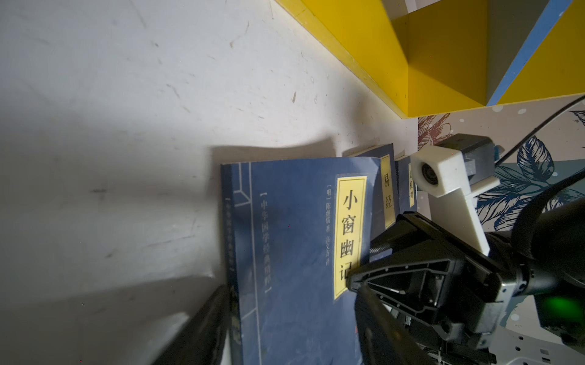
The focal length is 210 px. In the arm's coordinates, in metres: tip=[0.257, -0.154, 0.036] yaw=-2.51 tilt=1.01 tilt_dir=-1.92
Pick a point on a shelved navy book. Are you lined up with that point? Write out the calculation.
Shelved navy book: pixel (297, 206)
Spot straight below the gripper: (259, 284)
Offset right in the image ≈ 0.025 m
Offset up in the image ≈ 0.036 m
Image right, in the arm's axes = (cos(yaw), sin(yaw)) = (cos(-2.51), sin(-2.51)) = (-0.807, -0.590)
Image up, in the arm's axes = (-sin(yaw), cos(yaw)) = (0.590, -0.807)
Move = offset right · image right + offset up · image up = 0.025 · (-0.807, -0.590) + 0.036 · (0.590, -0.807) = (0.001, -0.044) m
Goal = tip + move = (0.257, -0.154) + (0.001, -0.044) = (0.258, -0.198) m
Length of the move = √(0.001² + (-0.044)²) = 0.044 m
Lined up (within 0.02 m)? 0.044 ≥ 0.02, so no
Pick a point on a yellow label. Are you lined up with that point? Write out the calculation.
Yellow label: pixel (350, 196)
Spot straight below the gripper: (259, 284)
Offset right in the image ≈ 0.082 m
Offset up in the image ≈ 0.039 m
Image right, in the arm's axes = (cos(yaw), sin(yaw)) = (cos(-2.51), sin(-2.51)) = (-0.807, -0.590)
Image up, in the arm's axes = (-sin(yaw), cos(yaw)) = (0.590, -0.807)
Move = offset right · image right + offset up · image up = 0.082 · (-0.807, -0.590) + 0.039 · (0.590, -0.807) = (-0.043, -0.080) m
Goal = tip + move = (0.257, -0.154) + (-0.043, -0.080) = (0.214, -0.234) m
Length of the move = √((-0.043)² + (-0.080)²) = 0.091 m
Lined up (within 0.02 m)? 0.091 ≥ 0.02, so no
